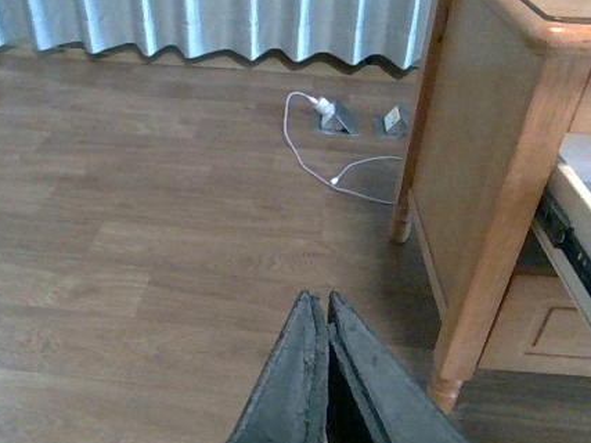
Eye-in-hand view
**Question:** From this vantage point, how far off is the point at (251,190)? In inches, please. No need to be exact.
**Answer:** 46 in.

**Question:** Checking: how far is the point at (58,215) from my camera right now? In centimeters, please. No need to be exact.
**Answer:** 105 cm.

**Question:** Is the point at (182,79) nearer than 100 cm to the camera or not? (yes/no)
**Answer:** No.

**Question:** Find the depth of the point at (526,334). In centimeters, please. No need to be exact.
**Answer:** 62 cm.

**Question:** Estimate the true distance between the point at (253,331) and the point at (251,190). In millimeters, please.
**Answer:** 392 mm.

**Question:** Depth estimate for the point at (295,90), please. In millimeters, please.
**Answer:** 1605 mm.

